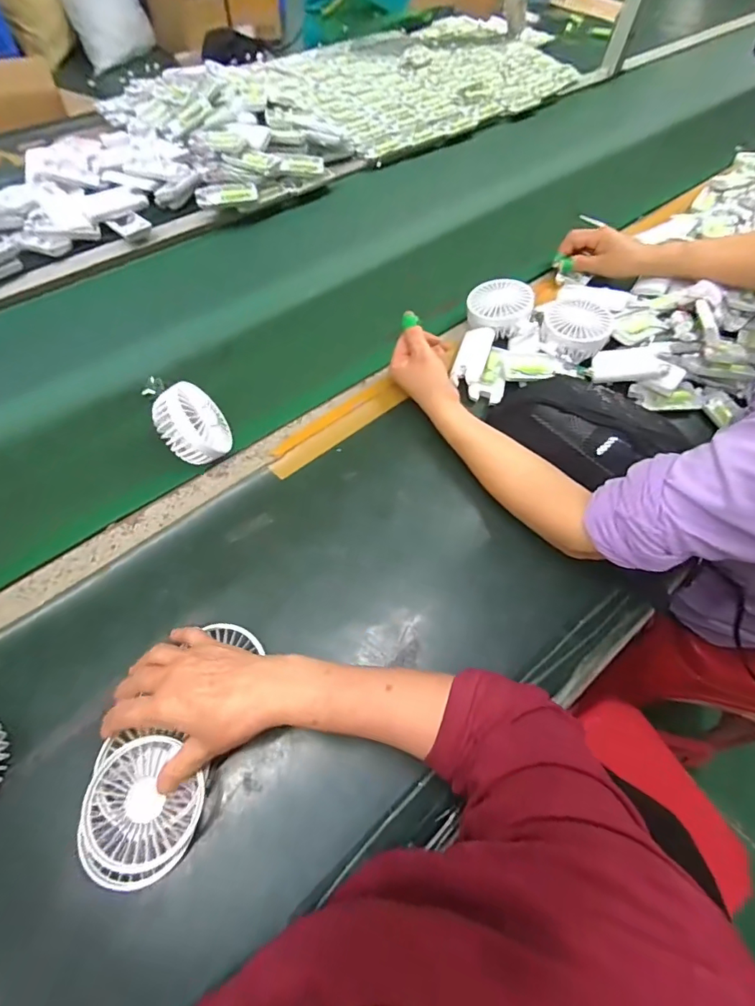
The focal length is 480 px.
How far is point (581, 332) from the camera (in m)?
0.621
